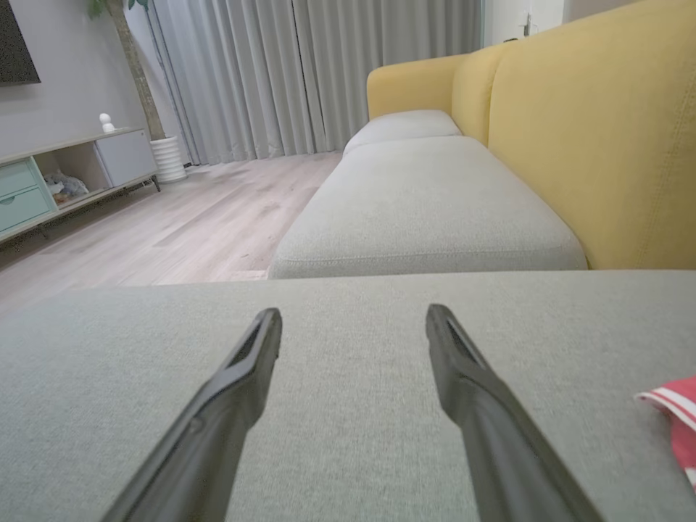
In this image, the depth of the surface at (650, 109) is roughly 48 centimetres.
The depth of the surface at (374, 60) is 336 centimetres.
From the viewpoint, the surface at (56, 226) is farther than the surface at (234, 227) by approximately 51 centimetres.
